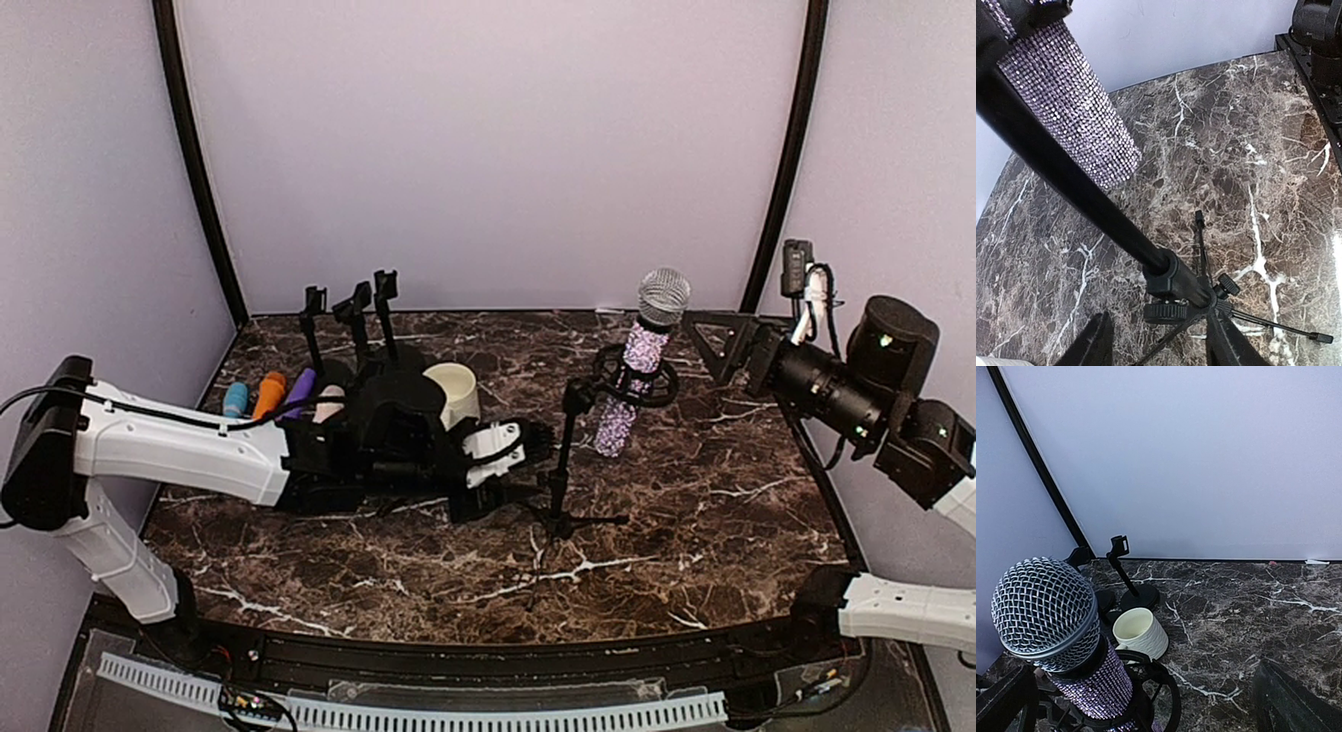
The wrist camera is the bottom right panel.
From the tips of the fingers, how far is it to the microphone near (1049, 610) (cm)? 5.3 cm
